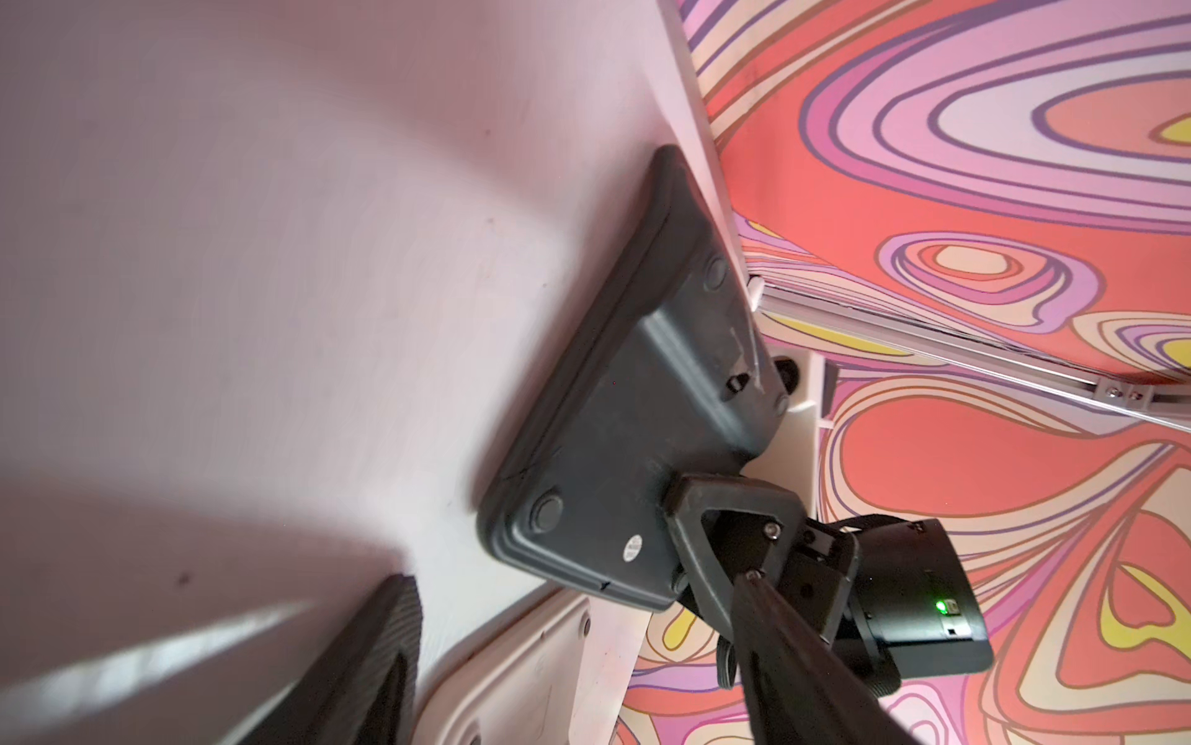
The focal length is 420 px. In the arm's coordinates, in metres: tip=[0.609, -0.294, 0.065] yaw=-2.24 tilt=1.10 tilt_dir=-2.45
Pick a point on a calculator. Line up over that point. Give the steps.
Calculator: at (632, 439)
Spot straight below the gripper: (455, 520)
Error right in the picture ≈ 0.053 m
Error up in the picture ≈ -0.008 m, after correcting for the viewing angle (in raw pixels, the point is above the landing spot)
Picture right, in the arm's axes = (cos(yaw), sin(yaw)) = (cos(-2.24), sin(-2.24)) = (-0.620, -0.784)
Picture up, in the arm's axes = (-sin(yaw), cos(yaw)) = (0.784, -0.620)
Move = error right × picture right + error up × picture up = 0.053 × (-0.620, -0.784) + (-0.008) × (0.784, -0.620) = (-0.039, -0.037) m
Goal = tip + move = (0.609, -0.294) + (-0.039, -0.037) = (0.570, -0.331) m
Distance to move = √((-0.039)² + (-0.037)²) = 0.054 m
Lined up before moving (within 0.02 m)? 0.054 ≥ 0.02, so no
